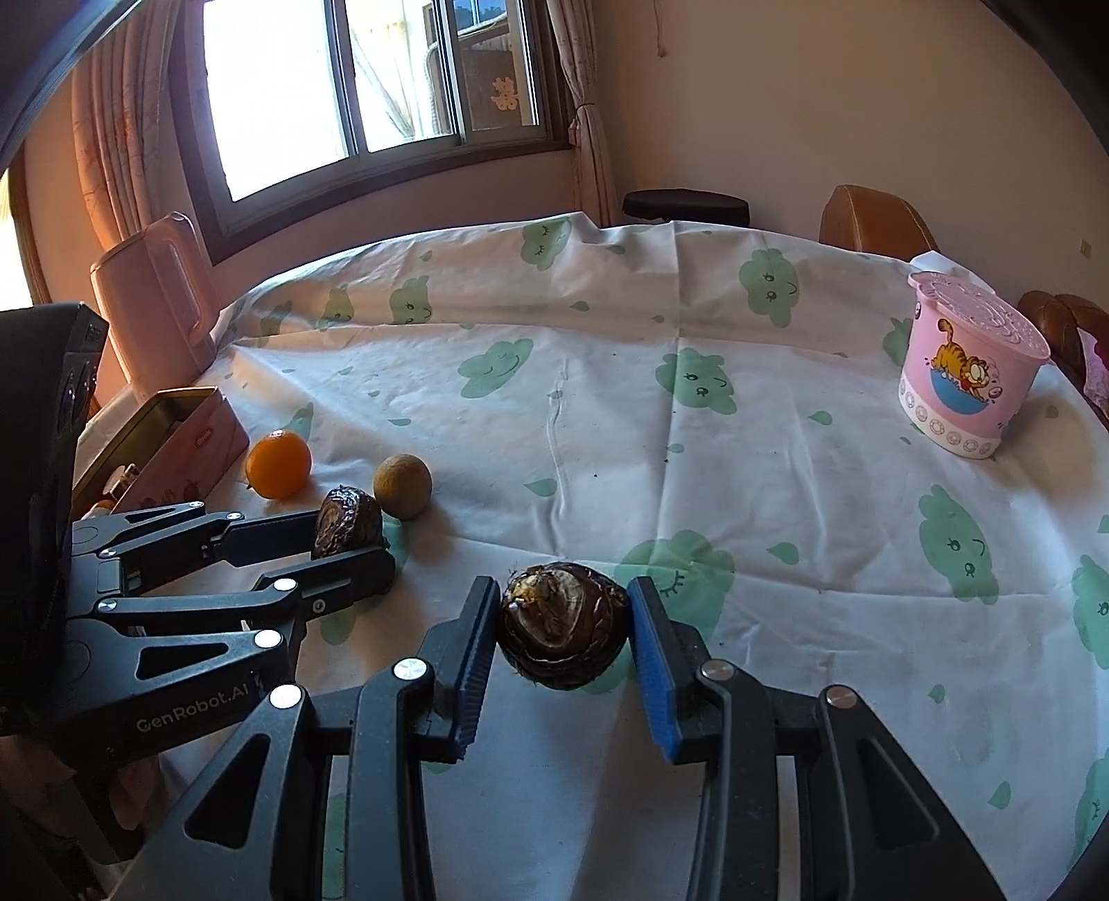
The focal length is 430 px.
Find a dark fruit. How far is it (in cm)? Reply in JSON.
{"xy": [563, 621], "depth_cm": 10.2}
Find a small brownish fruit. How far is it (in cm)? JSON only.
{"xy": [402, 479], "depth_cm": 16.8}
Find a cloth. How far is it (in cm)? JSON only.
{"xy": [676, 402], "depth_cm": 21.5}
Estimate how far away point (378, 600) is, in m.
0.150
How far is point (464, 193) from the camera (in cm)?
140.2
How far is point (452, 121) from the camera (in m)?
1.277
